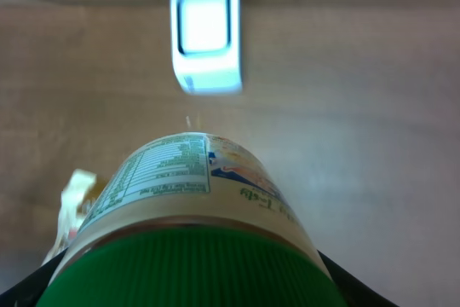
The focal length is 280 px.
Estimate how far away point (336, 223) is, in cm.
33.4
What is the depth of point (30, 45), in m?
0.542
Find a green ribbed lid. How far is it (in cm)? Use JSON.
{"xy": [200, 265], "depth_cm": 5.0}
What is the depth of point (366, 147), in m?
0.342
